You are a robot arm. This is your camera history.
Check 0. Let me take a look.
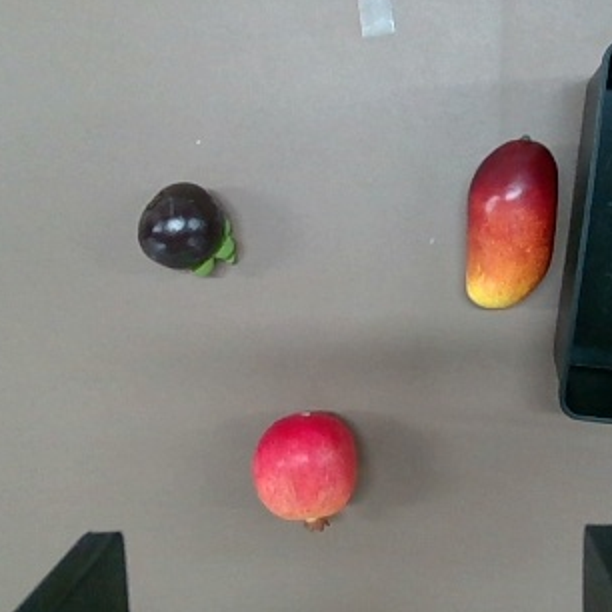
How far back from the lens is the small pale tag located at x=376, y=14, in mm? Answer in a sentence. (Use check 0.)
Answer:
From where the picture was taken, the small pale tag located at x=376, y=14 is about 567 millimeters away.
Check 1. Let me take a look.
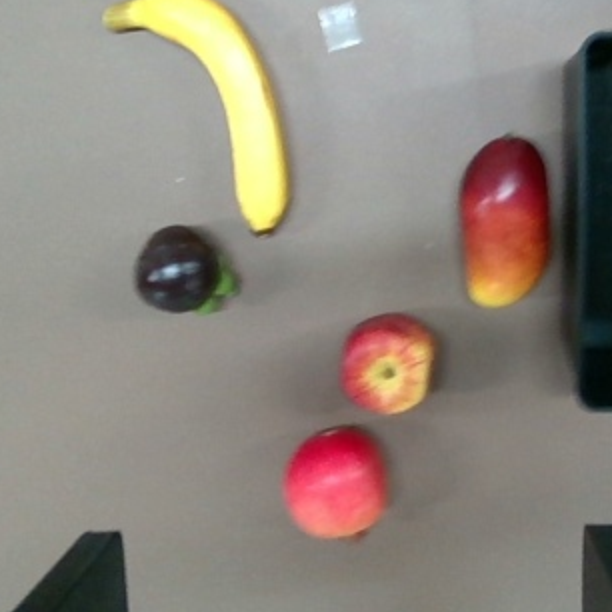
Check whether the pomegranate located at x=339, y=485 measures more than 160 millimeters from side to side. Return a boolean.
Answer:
False
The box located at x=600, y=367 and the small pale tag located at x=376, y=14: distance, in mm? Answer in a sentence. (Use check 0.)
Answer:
As the crow flies, the box located at x=600, y=367 to the small pale tag located at x=376, y=14 is 314 millimeters.
